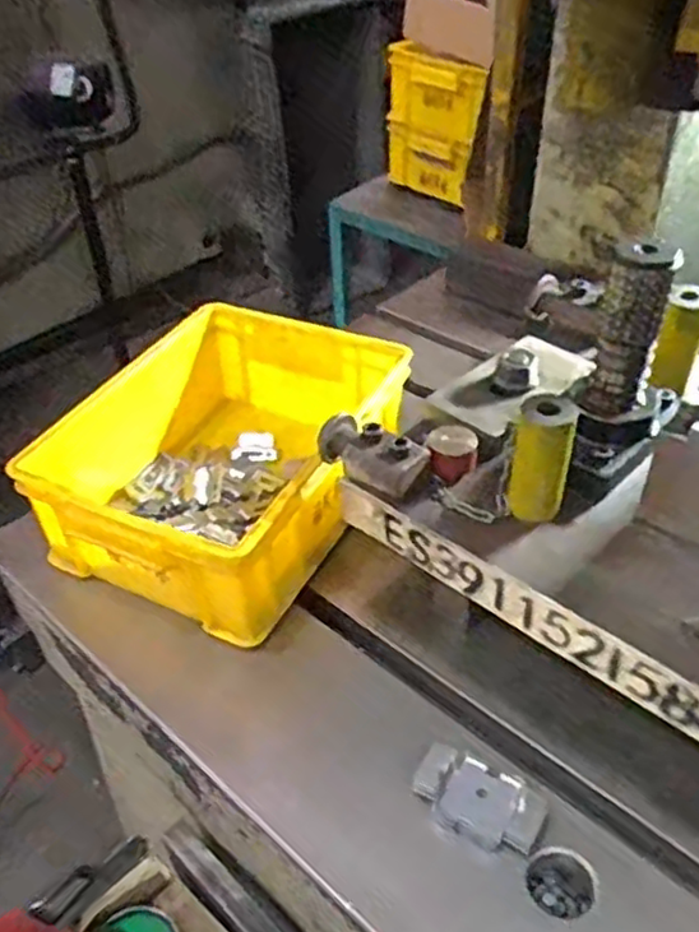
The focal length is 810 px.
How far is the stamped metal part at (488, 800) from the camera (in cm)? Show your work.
Edge pixels: (415, 771), (541, 835)
Physical span ≈ 10.2 cm
Span in the image = √((541 - 415)² + (835 - 771)²) = 141 px
Distance from the camera = focal length × physical span / span in the image = 810 × 10.2 / 141 = 58.6 cm
